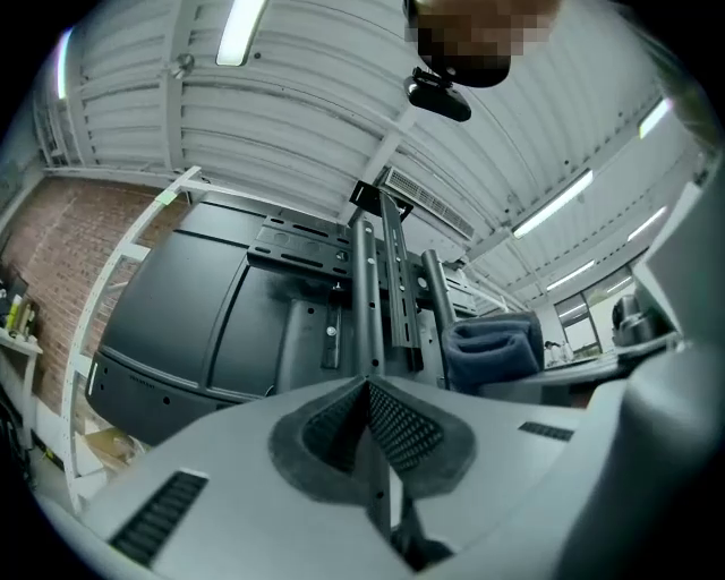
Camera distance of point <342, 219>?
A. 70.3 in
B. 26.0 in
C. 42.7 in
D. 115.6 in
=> A. 70.3 in
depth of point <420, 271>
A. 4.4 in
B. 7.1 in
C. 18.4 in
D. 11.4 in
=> C. 18.4 in
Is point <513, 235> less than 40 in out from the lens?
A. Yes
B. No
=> B. No
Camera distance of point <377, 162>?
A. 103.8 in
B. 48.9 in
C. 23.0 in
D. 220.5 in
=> B. 48.9 in
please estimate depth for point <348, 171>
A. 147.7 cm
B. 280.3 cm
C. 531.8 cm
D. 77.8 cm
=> A. 147.7 cm
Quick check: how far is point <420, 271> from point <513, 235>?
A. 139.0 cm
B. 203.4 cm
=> B. 203.4 cm
